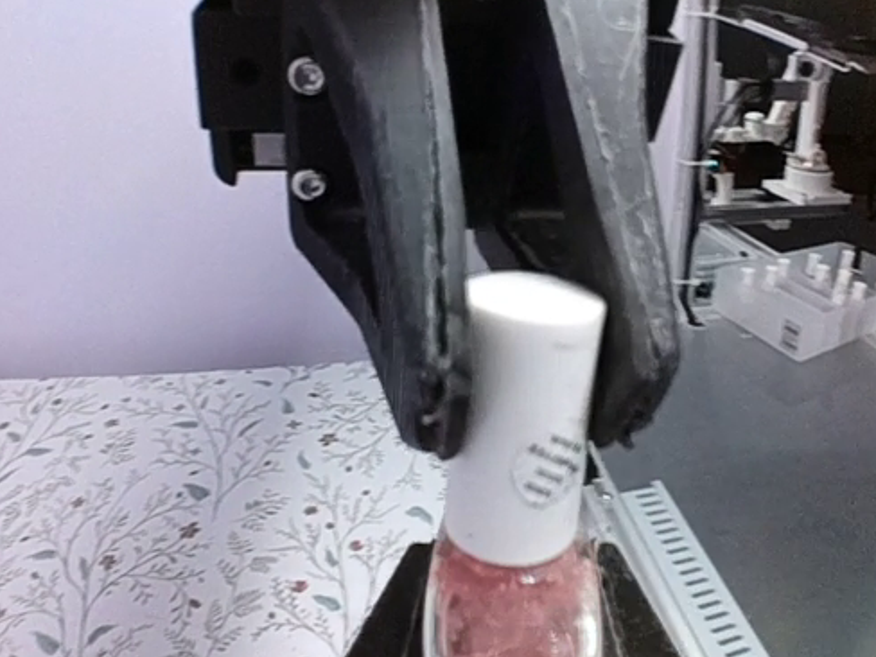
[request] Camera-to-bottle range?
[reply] Along the camera's viewing axis, the bottle is 0.06 m out.
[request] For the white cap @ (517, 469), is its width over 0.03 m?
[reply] nope
